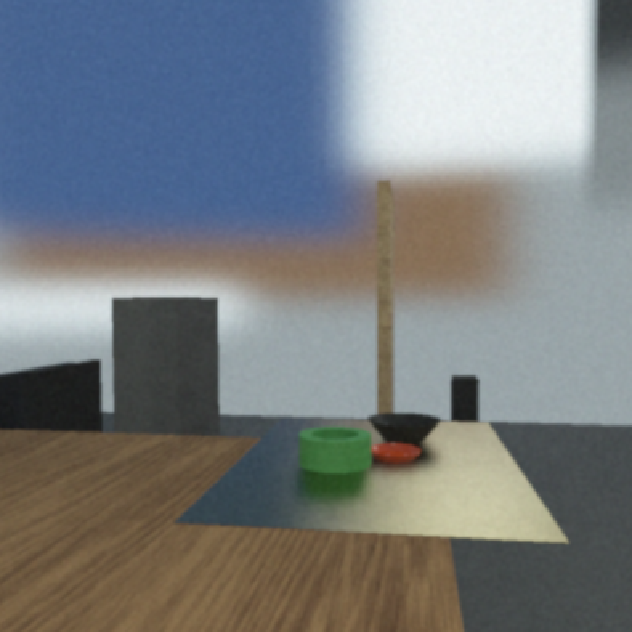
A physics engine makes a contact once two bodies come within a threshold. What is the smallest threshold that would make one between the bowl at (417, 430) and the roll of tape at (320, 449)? 10 centimeters
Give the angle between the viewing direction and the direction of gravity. 89°
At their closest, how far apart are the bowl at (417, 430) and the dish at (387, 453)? 4 centimeters
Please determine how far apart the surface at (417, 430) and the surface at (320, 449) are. 24 centimeters
